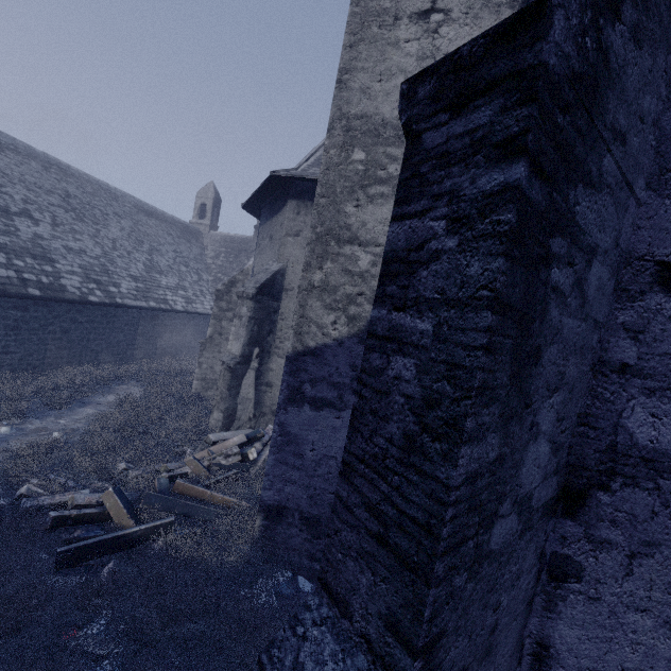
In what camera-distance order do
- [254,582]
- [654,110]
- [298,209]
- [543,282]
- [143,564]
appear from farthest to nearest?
[298,209] → [254,582] → [143,564] → [654,110] → [543,282]

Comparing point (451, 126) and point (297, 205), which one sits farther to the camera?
point (297, 205)

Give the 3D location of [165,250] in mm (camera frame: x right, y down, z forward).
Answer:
(-10088, -5051, 20126)

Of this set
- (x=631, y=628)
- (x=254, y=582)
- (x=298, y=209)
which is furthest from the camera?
(x=298, y=209)

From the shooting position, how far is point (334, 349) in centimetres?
487

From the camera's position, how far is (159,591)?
3.89m

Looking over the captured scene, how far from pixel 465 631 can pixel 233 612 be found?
3.37 meters

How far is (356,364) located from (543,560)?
120 inches

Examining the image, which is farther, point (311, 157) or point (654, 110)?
point (311, 157)

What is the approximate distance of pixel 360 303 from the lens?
4.81 meters

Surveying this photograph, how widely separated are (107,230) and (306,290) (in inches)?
635

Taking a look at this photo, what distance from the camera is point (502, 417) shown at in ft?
4.65

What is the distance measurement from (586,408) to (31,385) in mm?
13224

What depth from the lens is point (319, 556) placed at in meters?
4.86

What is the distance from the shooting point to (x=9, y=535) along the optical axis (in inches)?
169

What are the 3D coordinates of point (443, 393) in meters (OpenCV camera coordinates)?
(0.42, 0.23, 1.32)

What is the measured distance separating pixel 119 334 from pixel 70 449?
8.12m

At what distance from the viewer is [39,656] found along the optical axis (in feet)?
9.94

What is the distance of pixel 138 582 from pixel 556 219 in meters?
5.50

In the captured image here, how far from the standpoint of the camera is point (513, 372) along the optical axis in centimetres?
142

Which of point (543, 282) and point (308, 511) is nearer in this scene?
point (543, 282)

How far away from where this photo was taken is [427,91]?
155cm

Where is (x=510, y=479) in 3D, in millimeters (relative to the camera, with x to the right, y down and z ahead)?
(807, 665, 1567)
